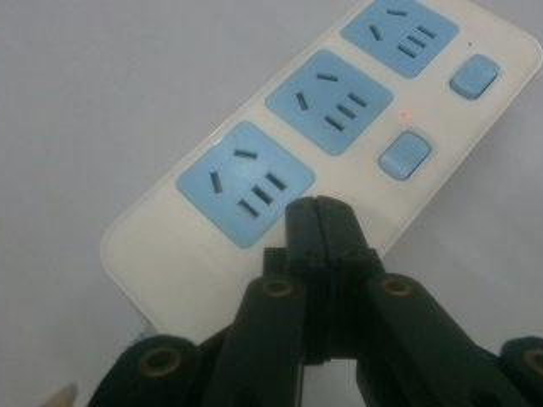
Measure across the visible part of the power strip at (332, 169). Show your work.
Actual size ≈ 7.1 cm
Endpoints: (261, 89), (395, 240)
Size in the image = √((395 - 261)² + (240 - 89)²) = 202 px
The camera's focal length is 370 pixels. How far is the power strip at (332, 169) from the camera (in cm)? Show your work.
Distance = focal length · actual size / size in the image = 370 · 7.1 / 202 = 13.0 cm
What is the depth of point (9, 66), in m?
0.18
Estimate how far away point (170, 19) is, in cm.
18.7
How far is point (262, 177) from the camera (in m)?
0.12
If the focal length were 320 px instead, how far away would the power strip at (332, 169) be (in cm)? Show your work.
Distance = focal length · actual size / size in the image = 320 · 7.1 / 202 = 11.2 cm
